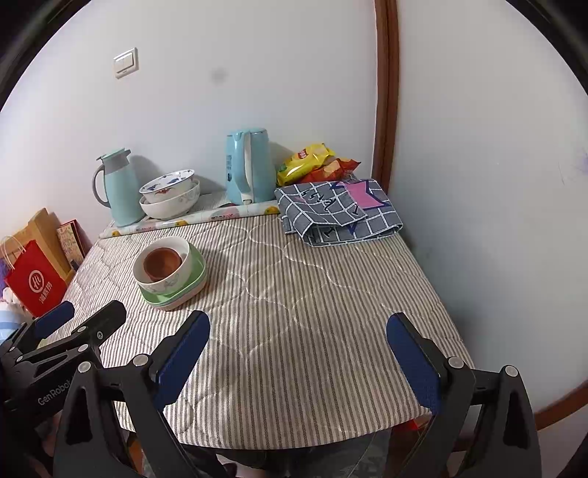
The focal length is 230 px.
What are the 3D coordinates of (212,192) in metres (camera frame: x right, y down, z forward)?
(-0.292, -0.197, 0.709)

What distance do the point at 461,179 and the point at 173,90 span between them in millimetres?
806

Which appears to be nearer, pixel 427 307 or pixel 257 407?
pixel 257 407

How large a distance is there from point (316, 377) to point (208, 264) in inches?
12.09

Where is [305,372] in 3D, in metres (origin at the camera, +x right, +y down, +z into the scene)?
(0.010, 0.168, 0.280)

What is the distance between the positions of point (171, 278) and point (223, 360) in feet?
0.506

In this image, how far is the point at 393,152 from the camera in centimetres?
65.5

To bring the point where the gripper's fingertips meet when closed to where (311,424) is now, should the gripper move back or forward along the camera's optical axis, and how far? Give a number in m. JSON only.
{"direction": "forward", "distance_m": 0.094}

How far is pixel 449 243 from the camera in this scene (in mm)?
466

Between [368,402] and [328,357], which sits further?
[328,357]

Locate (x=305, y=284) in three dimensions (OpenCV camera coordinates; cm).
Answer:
(1.3, 6.0, 40.1)

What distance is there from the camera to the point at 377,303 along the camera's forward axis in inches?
14.34

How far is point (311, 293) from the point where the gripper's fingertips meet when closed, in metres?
0.261

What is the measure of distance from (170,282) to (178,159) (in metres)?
0.489

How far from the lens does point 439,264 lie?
20.15 inches

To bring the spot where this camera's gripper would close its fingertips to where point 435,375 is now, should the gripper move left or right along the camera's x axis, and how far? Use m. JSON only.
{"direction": "right", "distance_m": 0.048}

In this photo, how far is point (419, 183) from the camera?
549mm

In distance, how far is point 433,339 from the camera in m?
0.301

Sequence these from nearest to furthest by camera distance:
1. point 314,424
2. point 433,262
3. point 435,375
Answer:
point 435,375, point 314,424, point 433,262

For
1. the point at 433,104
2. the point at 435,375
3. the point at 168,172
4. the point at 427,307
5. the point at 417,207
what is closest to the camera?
the point at 435,375

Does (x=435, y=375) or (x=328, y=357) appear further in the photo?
(x=328, y=357)

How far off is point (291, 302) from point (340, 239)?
190 mm

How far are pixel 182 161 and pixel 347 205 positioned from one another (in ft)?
1.760

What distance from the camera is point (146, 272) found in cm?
33.0

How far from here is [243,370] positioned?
28.1 centimetres

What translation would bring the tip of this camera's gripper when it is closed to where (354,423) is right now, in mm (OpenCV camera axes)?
(71, 184, 91)

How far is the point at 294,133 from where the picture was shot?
638 mm
